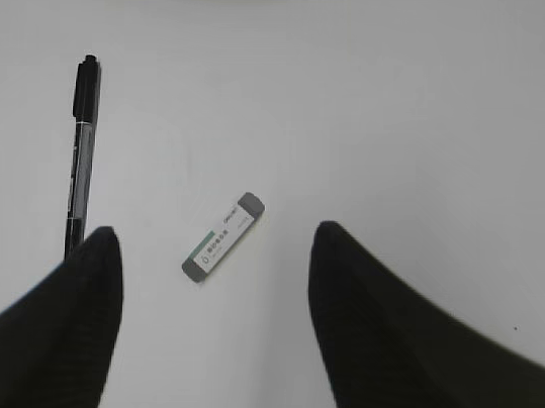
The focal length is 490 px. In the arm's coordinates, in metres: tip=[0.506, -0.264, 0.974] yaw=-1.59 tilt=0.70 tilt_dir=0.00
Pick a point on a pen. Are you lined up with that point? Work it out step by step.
Pen: at (82, 153)
Where the gripper would land if lowered vertically: (218, 286)
Error right in the image ~ -0.087 m
Error up in the image ~ 0.084 m
Image right, in the arm's axes = (cos(yaw), sin(yaw)) = (cos(-1.59), sin(-1.59)) = (-0.019, -1.000)
Image up, in the arm's axes = (-sin(yaw), cos(yaw)) = (1.000, -0.019)
Move = error right * image right + error up * image up = -0.087 * (-0.019, -1.000) + 0.084 * (1.000, -0.019) = (0.086, 0.085) m
Target = tip + move = (0.506, -0.264) + (0.086, 0.085) = (0.592, -0.179) m
Distance to move = sqrt(0.086**2 + 0.085**2) = 0.121 m
Lined up (within 0.02 m)? 0.121 >= 0.02, so no
